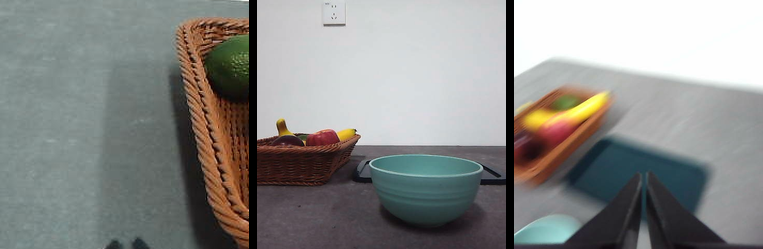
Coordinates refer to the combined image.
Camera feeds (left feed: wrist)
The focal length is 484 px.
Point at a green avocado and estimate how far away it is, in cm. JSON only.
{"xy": [239, 62], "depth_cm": 40.1}
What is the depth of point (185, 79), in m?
0.347
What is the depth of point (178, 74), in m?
0.489
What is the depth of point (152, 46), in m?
0.546
